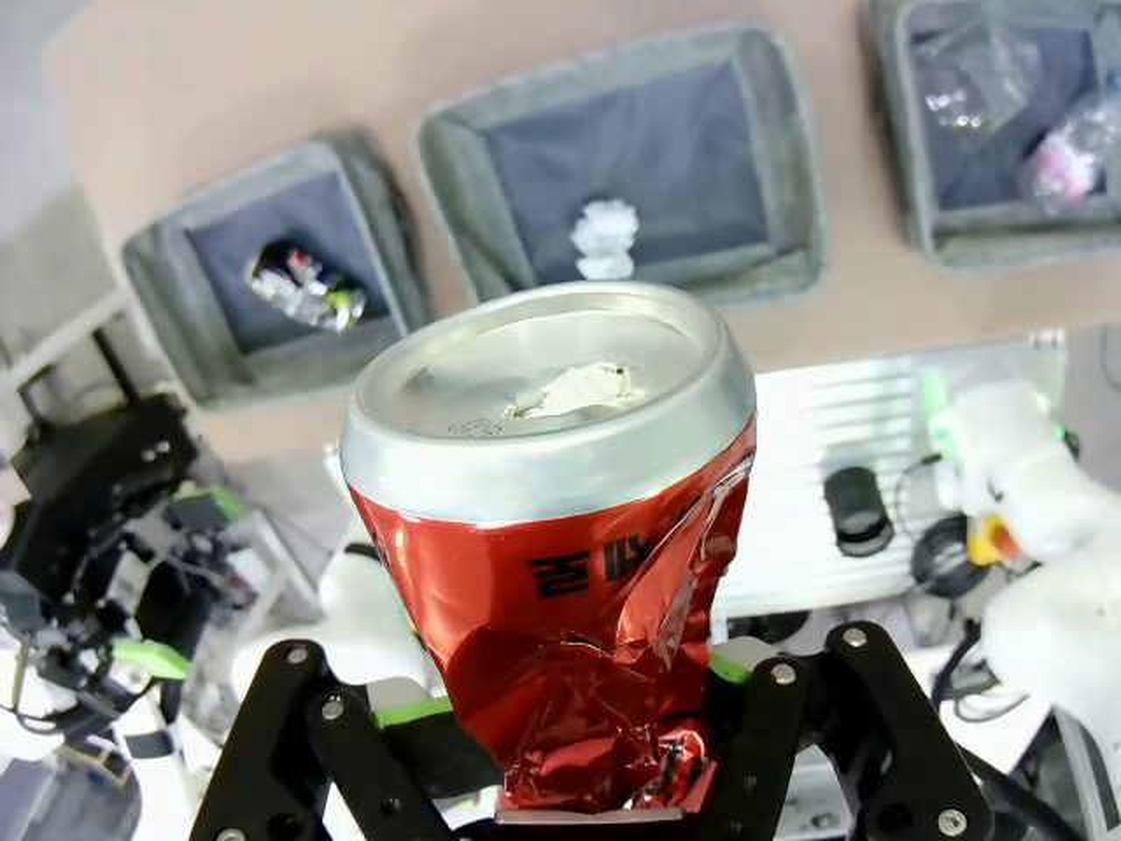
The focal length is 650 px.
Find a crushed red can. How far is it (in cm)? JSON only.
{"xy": [550, 445], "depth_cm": 7.6}
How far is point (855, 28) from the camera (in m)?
0.406
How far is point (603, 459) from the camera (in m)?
0.077
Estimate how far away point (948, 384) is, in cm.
71.5
